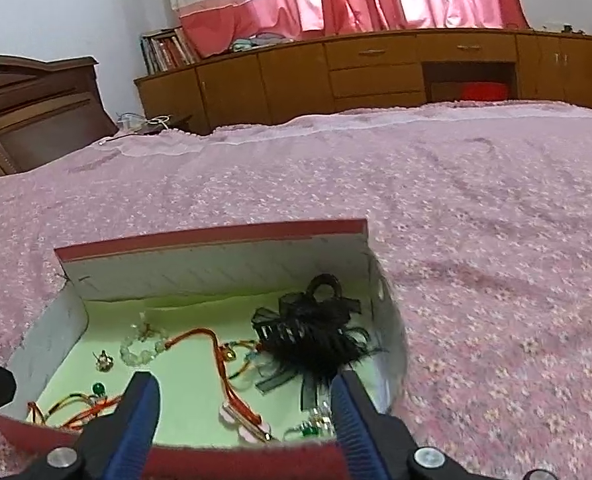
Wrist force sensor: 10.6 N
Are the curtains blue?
No, they're pinkish red.
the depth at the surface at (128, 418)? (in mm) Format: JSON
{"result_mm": 85}
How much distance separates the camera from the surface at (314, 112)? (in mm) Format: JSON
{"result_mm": 2201}
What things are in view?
Bed, open box, jewelry, black hair accessory, wooden cabinets, books, curtains, gripper
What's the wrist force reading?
10.6 N
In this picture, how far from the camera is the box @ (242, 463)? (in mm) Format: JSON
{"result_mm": 180}
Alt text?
Open box of trinkets on a bed
